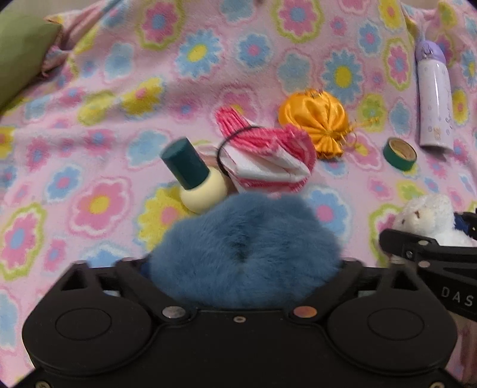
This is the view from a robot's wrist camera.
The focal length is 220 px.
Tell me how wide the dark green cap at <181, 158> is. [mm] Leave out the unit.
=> 22
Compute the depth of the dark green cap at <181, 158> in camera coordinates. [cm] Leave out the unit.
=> 14.5
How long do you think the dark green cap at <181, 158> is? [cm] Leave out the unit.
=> 3.6
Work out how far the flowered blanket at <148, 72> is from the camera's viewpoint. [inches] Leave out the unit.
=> 9.2
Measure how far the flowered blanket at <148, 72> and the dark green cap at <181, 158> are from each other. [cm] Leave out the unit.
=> 17.8
